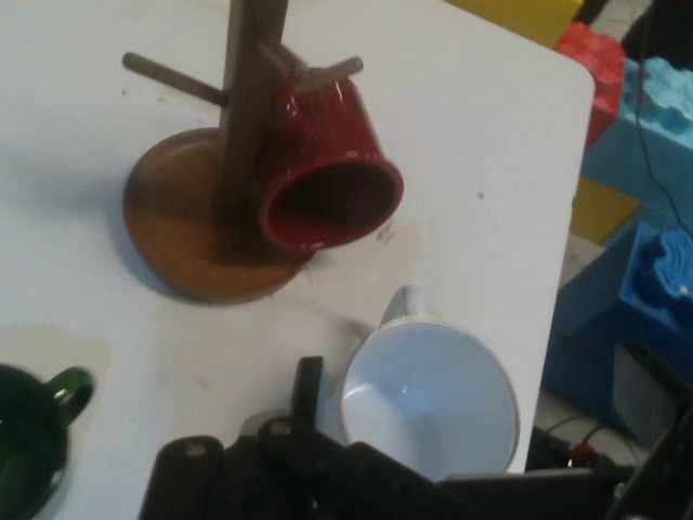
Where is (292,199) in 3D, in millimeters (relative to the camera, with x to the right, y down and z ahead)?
(-41, -44, 488)

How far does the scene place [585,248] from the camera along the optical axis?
1.37m

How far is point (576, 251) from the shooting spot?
136.1 centimetres

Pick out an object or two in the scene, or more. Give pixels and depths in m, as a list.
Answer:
- mug tree (244, 108): 0.386 m
- green mug (27, 444): 0.386 m
- white mug (433, 395): 0.441 m

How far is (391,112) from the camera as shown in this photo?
24.15 inches

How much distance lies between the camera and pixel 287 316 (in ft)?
1.59

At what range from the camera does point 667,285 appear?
89.7 centimetres

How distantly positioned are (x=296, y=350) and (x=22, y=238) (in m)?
0.20

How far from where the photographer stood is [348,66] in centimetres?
39.0

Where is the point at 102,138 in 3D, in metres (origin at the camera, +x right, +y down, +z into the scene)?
(-0.191, -0.095, 0.515)

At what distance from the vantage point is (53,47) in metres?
0.54

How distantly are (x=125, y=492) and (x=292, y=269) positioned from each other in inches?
7.41

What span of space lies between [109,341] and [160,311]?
0.128 feet

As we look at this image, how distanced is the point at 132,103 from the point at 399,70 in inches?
10.05

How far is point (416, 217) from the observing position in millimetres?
562

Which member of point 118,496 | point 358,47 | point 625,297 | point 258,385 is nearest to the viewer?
point 118,496

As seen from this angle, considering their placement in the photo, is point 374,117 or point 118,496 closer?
point 118,496

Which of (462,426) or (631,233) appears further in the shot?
(631,233)
